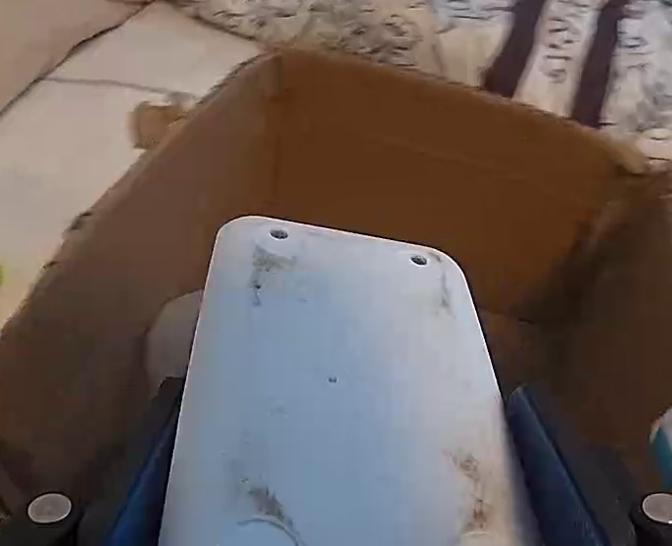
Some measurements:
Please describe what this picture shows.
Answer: A gripper with dark blue pads holds a smudged white panel with rounded corners over an open cardboard box, with patterned fabric visible in the background.
Tell me the distance from the viewpoint to the surface at x=590, y=28. (in meters)
Answer: 0.536 m.
camera distance: the surface at x=648, y=120 less than the surface at x=88, y=227? Yes or no?
Answer: No.
What's the distance from my viewpoint to the open cardboard box at x=435, y=144 (meters)?
Answer: 0.304 m.
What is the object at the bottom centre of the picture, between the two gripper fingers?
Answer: A white panel with rounded corners
